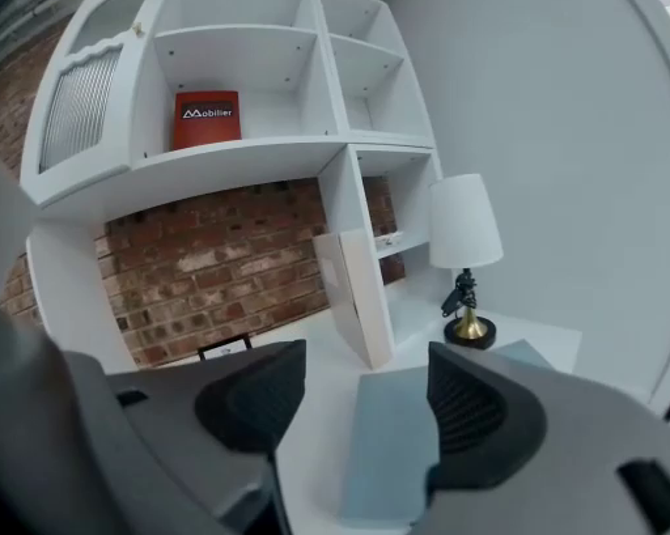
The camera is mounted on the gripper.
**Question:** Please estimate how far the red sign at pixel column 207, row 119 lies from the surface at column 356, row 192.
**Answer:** approx. 0.439 metres

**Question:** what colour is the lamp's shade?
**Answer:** the lampshade is white.

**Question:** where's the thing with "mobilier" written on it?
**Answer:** it's sitting on a shelf of the white unit, next to the cabinet door with ribbed glass.

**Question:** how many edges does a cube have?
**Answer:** twelve edges

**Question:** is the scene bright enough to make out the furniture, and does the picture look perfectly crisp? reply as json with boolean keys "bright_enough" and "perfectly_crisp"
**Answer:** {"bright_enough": true, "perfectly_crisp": false}

